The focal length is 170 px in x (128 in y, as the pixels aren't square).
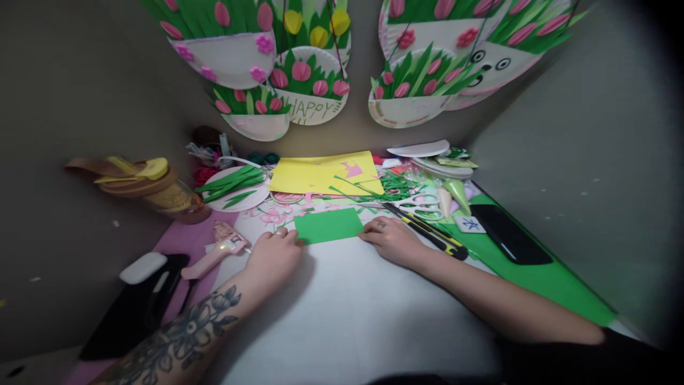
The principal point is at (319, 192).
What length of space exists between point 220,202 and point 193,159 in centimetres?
20.5

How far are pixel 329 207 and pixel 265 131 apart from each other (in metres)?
0.304

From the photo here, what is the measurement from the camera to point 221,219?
1.272 ft

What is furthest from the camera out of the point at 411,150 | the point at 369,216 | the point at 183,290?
the point at 411,150

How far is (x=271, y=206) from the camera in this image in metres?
0.410

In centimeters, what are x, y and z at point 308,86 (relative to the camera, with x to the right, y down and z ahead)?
(-2.4, -29.5, 35.1)

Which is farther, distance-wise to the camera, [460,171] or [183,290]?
[460,171]

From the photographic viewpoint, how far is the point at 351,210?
0.406m

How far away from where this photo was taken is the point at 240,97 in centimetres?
36.8

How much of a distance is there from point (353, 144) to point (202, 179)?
1.526 ft

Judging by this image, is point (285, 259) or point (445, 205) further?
point (445, 205)

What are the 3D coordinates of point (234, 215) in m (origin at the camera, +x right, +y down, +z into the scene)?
(-0.203, 0.071, 0.396)

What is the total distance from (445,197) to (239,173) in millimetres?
535

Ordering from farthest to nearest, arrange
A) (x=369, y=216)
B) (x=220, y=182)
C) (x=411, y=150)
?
(x=411, y=150) > (x=220, y=182) > (x=369, y=216)

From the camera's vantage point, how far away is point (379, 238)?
0.960ft

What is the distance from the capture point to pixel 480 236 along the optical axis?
1.187 feet

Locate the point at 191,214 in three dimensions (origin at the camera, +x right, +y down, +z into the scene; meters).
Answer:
(-0.264, 0.059, 0.346)

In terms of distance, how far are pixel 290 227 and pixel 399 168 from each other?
0.381 m

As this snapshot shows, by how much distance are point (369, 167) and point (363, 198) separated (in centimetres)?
14.0

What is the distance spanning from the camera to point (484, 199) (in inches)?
17.09

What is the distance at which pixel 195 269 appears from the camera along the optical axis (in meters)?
0.286

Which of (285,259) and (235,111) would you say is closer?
(285,259)

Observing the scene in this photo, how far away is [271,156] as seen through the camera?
531 mm
